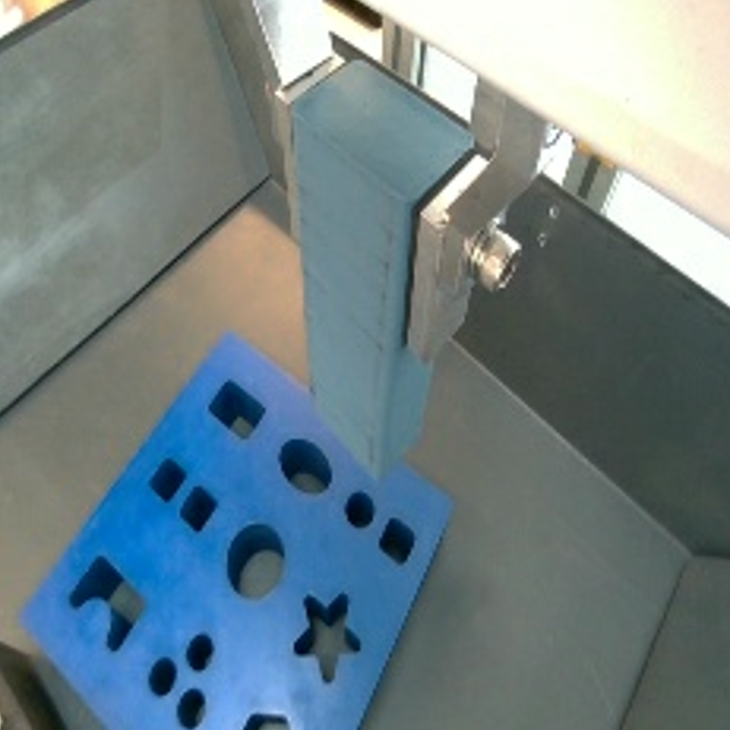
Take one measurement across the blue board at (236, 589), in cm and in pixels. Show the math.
Real span ≈ 22.7 cm
Edge pixels: (109, 496), (375, 690)
Span in the image = √((375 − 109)² + (690 − 496)²) = 329 px
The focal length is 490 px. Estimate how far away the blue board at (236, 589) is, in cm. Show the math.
Distance = focal length × real span ÷ span in the image = 490 × 22.7 ÷ 329 = 33.8 cm
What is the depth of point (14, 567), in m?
0.41
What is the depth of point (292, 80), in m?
0.12
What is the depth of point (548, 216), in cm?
39.2
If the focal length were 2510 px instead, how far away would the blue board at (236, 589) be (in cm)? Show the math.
Distance = focal length × real span ÷ span in the image = 2510 × 22.7 ÷ 329 = 173.2 cm
